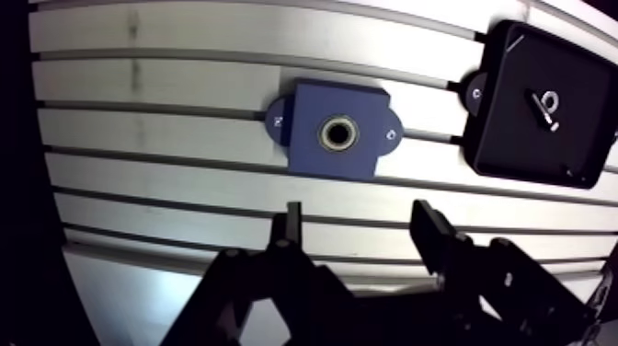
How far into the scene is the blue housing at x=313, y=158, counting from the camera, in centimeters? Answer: 29.1
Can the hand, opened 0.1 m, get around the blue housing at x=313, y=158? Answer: yes
